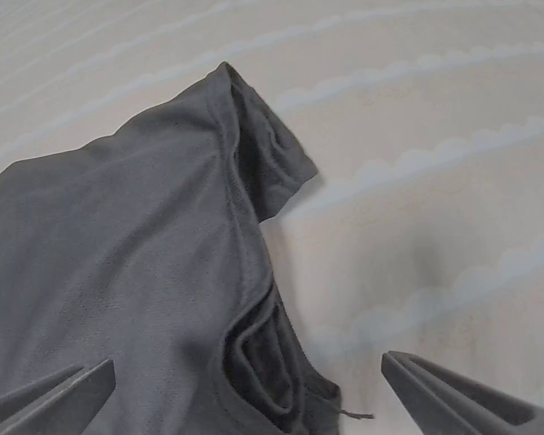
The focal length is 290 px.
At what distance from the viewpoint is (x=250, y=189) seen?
0.16 m

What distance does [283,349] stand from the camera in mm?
127

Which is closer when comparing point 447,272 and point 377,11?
point 447,272

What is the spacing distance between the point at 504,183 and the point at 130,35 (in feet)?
1.18

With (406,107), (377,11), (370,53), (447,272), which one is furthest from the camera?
(377,11)

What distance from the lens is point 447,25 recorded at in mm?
217

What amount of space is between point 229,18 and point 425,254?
26.4cm

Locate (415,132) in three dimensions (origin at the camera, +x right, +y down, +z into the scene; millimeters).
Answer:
(93, -54, 177)

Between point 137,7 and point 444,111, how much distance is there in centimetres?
35.6

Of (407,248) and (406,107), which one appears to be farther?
(406,107)

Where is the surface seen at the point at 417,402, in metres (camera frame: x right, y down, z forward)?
(0.043, 0.053, 0.072)

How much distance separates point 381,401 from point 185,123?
7.45 inches

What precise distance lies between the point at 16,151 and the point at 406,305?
0.35 metres

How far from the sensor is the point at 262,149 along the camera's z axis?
0.552 ft

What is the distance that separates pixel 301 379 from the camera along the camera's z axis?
0.407ft

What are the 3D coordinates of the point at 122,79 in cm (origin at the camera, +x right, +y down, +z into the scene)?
(-13.6, -12.9, 23.4)

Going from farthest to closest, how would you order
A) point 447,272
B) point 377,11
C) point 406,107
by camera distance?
point 377,11
point 406,107
point 447,272

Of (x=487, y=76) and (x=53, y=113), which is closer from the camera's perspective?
(x=487, y=76)

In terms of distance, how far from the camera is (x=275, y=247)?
15.9cm

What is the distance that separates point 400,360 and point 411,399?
13mm

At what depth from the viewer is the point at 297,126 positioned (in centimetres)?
18.8

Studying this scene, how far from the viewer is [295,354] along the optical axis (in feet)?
0.42

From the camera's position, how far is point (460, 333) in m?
0.13
